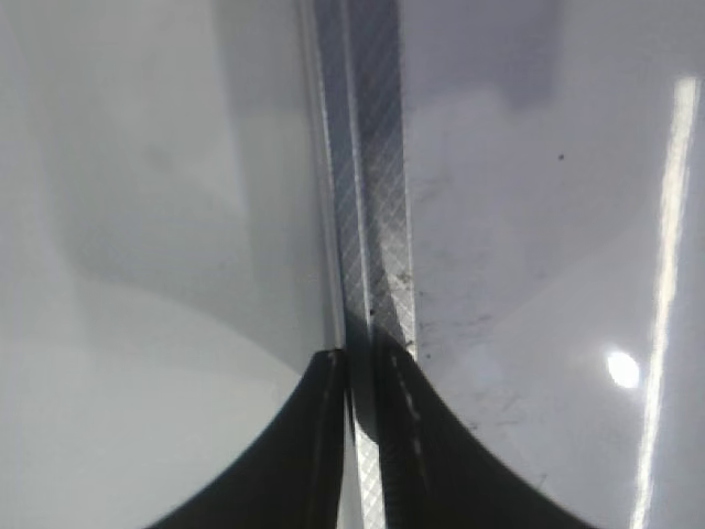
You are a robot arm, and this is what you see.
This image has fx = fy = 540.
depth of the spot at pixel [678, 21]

Its depth is about 11 cm.

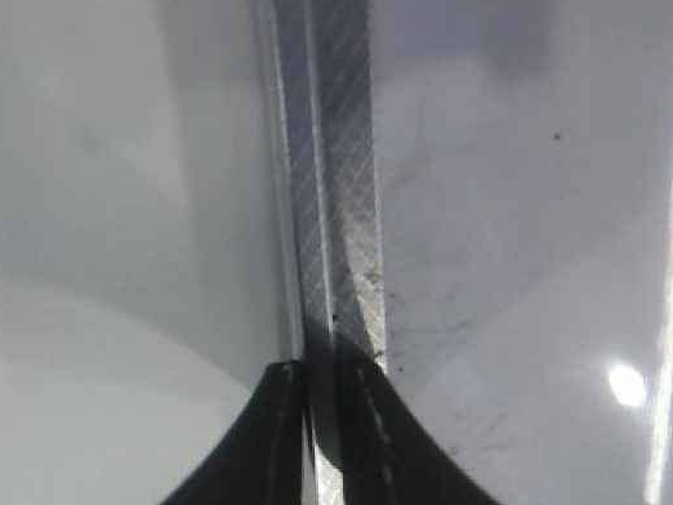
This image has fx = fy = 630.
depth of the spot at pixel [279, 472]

Its depth is about 8 cm.

